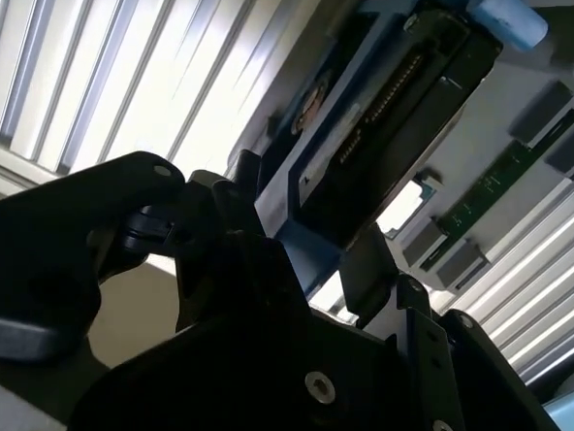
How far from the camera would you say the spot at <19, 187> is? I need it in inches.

10.9

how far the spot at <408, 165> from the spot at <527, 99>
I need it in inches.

7.5

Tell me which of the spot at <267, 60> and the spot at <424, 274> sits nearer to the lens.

spot at <267, 60>

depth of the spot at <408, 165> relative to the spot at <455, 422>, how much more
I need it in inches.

1.4

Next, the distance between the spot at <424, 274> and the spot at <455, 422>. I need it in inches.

9.7

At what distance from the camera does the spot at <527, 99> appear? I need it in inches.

9.4

